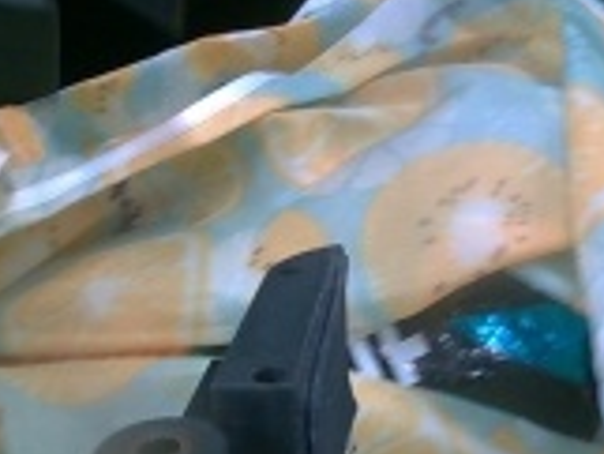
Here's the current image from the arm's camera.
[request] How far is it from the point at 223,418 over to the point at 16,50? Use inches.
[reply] 4 inches
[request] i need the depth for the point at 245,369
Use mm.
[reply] 72 millimeters
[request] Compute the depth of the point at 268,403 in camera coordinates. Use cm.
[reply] 7 centimeters
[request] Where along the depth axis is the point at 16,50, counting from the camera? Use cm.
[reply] 16 centimeters
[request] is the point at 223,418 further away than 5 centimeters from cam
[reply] yes
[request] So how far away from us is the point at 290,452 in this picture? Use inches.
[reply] 3 inches
